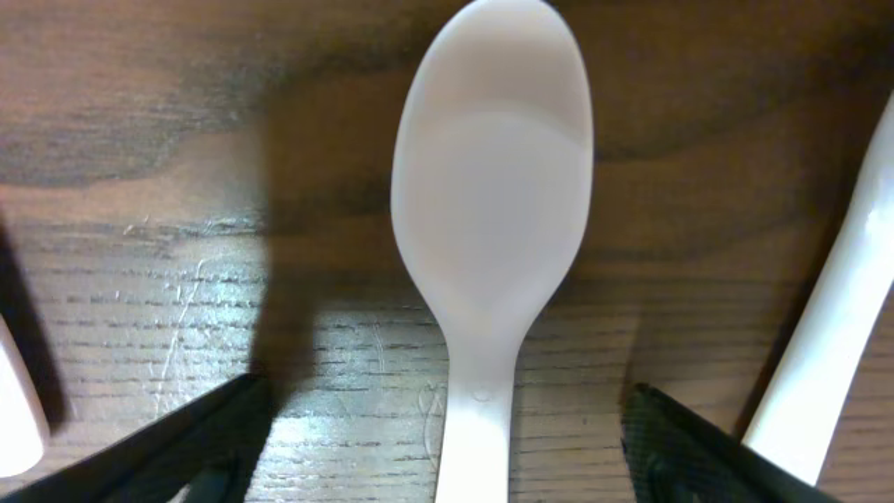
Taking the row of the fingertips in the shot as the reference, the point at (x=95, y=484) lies below it.
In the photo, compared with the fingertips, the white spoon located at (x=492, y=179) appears higher.
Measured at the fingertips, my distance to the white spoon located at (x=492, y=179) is 5.1 centimetres.
